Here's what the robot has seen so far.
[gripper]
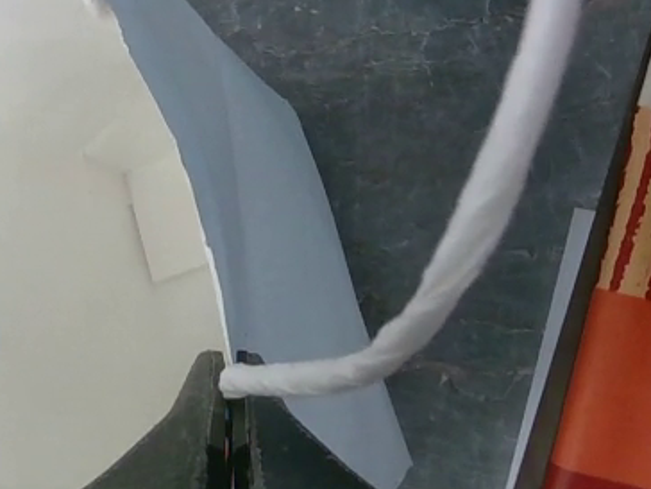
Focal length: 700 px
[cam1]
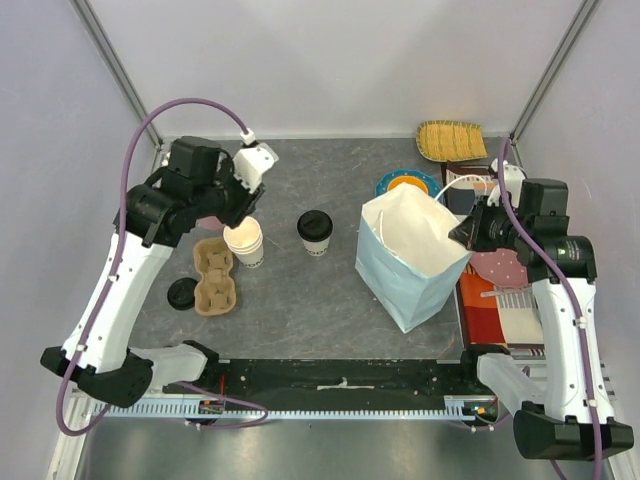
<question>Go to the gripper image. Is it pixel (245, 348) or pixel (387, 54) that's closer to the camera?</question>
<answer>Pixel (245, 348).</answer>
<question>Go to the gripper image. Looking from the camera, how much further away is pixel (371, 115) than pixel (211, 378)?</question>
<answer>29cm.</answer>
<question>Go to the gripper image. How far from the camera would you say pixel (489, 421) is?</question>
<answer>39cm.</answer>
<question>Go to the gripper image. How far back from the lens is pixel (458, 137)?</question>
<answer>40cm.</answer>
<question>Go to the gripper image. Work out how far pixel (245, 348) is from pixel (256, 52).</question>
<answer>32cm.</answer>
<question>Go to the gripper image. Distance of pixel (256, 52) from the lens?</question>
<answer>43cm.</answer>
